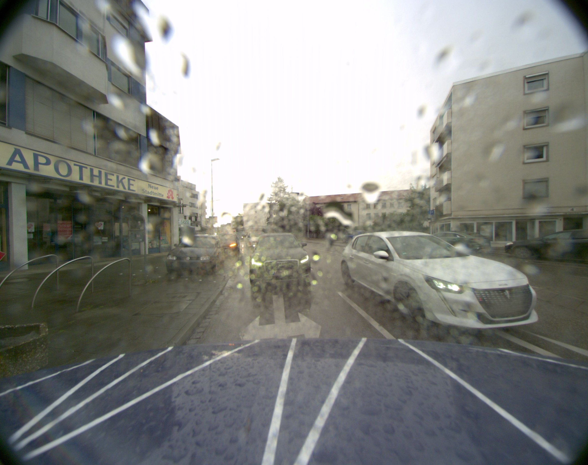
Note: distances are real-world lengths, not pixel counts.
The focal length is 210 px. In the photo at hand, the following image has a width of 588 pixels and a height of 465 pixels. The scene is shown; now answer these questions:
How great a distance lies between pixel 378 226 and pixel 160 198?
32628 millimetres

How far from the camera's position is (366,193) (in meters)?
57.4

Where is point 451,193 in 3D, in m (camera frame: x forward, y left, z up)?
(22.34, -16.90, 4.43)

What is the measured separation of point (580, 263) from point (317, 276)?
12.6 meters

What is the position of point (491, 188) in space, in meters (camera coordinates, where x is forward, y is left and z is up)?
(17.36, -16.47, 3.87)

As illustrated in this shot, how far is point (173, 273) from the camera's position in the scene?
6.85m

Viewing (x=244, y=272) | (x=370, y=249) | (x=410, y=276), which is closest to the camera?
(x=410, y=276)

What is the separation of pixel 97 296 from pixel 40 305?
2.90 ft

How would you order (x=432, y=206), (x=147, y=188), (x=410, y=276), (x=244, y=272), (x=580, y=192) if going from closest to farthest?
(x=410, y=276), (x=244, y=272), (x=147, y=188), (x=580, y=192), (x=432, y=206)

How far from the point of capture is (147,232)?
1225cm

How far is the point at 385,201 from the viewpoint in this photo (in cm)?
5264

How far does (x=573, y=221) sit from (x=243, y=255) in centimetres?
2771

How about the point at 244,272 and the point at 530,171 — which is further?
the point at 530,171

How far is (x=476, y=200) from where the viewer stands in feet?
58.3

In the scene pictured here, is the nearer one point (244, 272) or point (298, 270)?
point (298, 270)

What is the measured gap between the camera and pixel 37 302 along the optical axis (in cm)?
462

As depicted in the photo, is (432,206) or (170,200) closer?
(170,200)

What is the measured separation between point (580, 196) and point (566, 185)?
119 cm

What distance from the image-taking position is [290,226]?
48988 millimetres

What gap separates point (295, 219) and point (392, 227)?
67.0 feet

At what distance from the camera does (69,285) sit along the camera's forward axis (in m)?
6.05

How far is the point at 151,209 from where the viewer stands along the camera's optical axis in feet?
43.7

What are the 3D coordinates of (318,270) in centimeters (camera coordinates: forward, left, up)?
(844, -97, -147)
